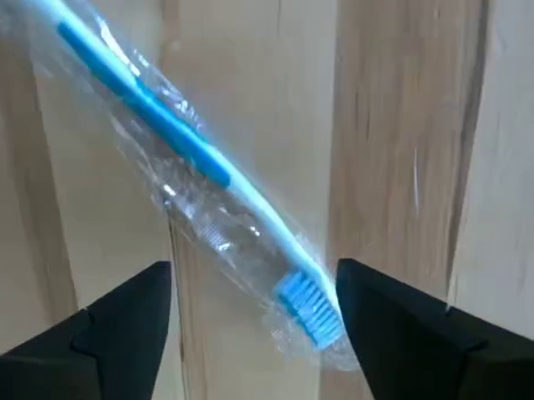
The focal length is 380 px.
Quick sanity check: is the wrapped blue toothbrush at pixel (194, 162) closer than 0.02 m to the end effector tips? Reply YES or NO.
NO
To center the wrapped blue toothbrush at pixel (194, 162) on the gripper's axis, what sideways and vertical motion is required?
0.019 m to the left, 0.031 m up
